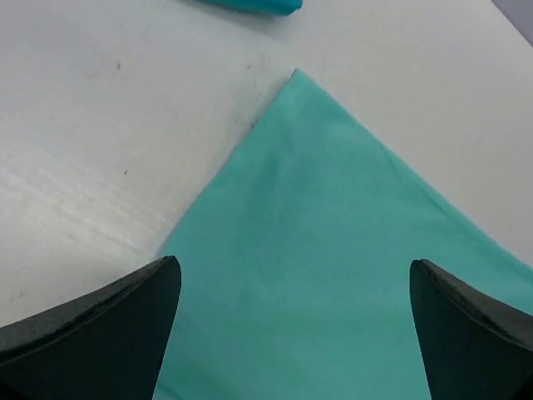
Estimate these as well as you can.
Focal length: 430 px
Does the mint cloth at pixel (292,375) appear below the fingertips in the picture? Yes.
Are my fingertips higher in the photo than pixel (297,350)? Yes.
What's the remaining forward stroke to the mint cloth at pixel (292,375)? Looks like 0.024 m.
